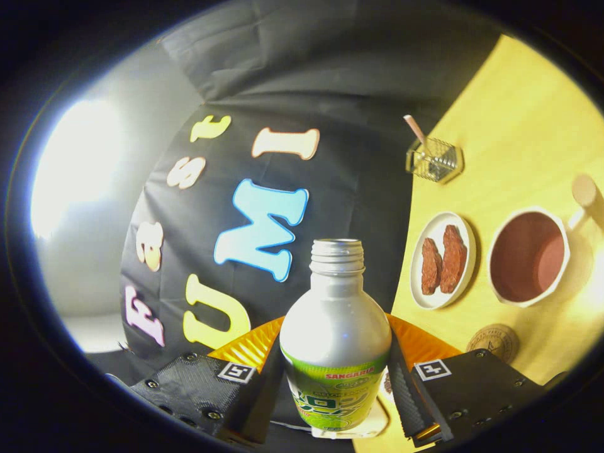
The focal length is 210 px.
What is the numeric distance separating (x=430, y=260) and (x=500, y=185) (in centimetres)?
21.5

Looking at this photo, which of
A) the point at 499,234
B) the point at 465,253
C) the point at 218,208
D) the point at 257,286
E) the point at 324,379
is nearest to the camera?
the point at 324,379

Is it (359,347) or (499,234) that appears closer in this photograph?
(359,347)

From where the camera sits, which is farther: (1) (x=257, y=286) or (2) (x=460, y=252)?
(1) (x=257, y=286)

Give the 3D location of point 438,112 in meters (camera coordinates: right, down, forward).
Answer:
(0.523, -0.549, 0.577)

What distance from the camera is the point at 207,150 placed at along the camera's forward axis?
0.844m

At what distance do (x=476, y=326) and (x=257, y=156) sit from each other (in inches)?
34.30

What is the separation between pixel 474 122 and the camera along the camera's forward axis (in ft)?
0.878

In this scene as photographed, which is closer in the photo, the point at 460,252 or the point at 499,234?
the point at 499,234

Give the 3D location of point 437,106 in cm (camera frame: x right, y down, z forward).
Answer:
(50.6, -56.9, 55.3)

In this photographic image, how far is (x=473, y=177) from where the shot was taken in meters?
0.279

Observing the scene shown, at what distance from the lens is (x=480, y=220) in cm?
24.2

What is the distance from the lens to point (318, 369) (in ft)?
0.262

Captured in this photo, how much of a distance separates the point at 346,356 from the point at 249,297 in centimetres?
58.9

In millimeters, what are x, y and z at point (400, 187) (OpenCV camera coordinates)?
(335, -161, 644)

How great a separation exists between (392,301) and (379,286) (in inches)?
2.73

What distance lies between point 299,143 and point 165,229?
2.285ft

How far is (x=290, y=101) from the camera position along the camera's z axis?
0.810m

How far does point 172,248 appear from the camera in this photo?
2.352 ft

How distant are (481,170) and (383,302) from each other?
48.9 centimetres

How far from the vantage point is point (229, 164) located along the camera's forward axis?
78.5 centimetres

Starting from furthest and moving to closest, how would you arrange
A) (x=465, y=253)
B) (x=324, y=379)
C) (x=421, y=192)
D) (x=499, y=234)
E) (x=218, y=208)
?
(x=218, y=208)
(x=421, y=192)
(x=465, y=253)
(x=499, y=234)
(x=324, y=379)

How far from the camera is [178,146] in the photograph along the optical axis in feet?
3.012
